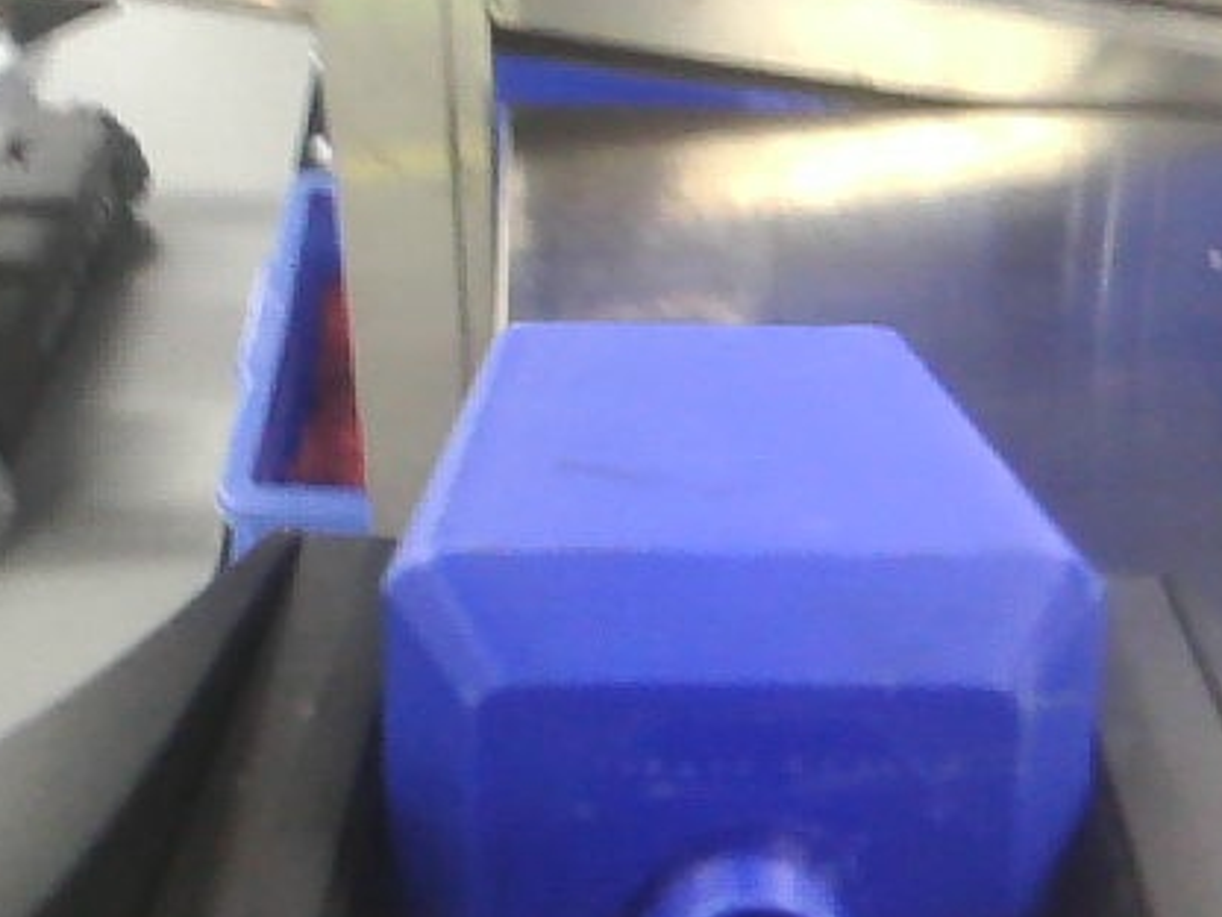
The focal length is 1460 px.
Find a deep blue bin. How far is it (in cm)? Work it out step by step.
Location: (747, 645)
Edge pixels: (387, 715), (1095, 723)
Size in the image = √((1095 − 387)² + (723 − 715)²) = 708 px
Physical size ≈ 4.1 cm
Depth = focal length × physical size / size in the image = 1460 × 4.1 / 708 = 8.5 cm
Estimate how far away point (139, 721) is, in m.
0.083
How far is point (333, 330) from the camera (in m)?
0.967
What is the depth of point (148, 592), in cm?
132.8
